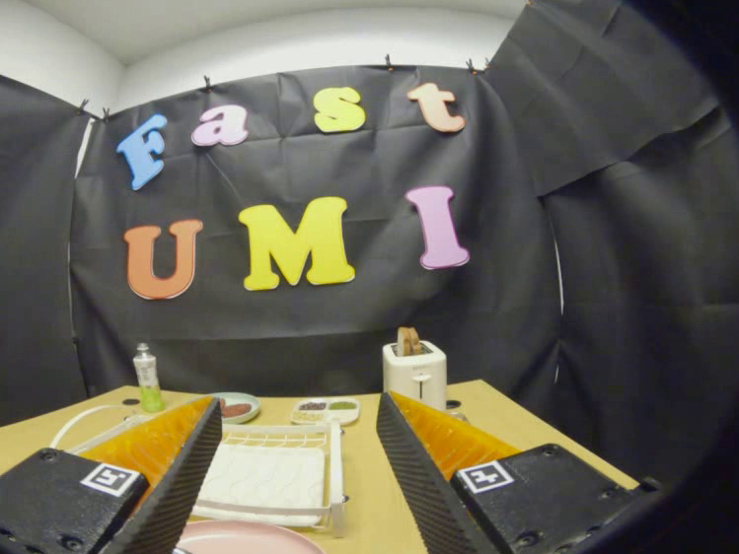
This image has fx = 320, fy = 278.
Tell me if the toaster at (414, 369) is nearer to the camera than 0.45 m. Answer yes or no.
No
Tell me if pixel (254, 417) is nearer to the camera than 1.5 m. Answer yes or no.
Yes
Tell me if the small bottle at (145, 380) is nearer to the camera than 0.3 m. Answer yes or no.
No
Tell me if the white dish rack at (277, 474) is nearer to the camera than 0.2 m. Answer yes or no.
No
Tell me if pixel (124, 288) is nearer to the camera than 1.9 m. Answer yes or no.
Yes
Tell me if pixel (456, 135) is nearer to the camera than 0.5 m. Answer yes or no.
No
